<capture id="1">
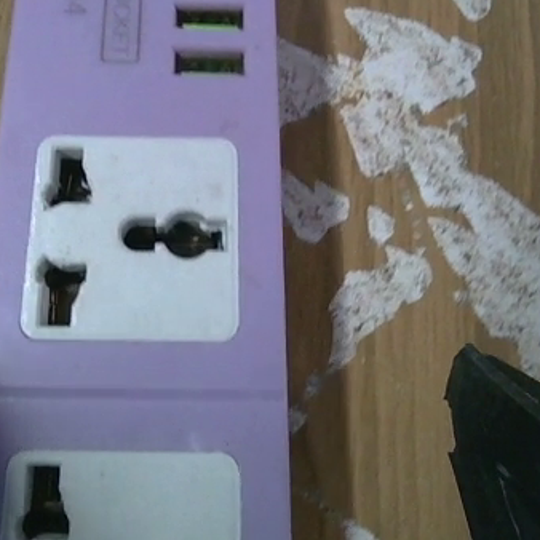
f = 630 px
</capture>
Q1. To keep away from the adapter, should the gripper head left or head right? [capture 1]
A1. right

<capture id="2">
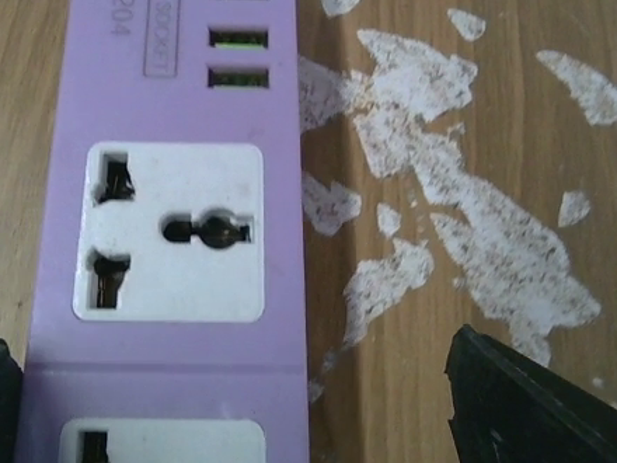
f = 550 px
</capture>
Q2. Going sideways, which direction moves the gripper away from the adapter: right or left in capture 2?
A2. right

